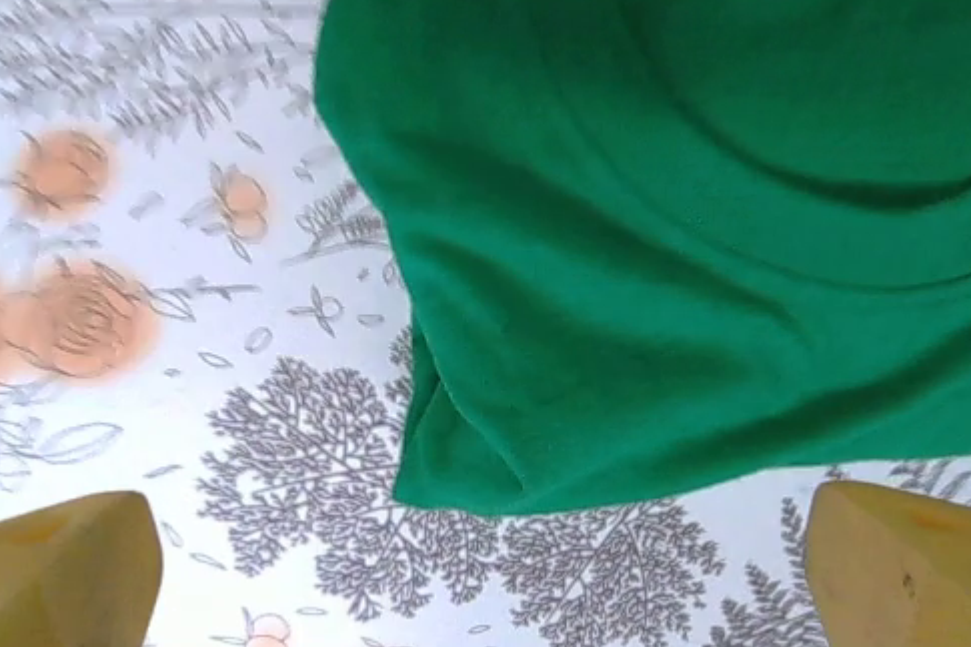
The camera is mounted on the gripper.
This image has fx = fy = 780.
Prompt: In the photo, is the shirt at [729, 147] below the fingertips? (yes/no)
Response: No.

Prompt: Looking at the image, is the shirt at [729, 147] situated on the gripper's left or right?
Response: Hmm, right.

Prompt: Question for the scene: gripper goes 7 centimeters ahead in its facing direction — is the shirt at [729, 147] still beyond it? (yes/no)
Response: yes

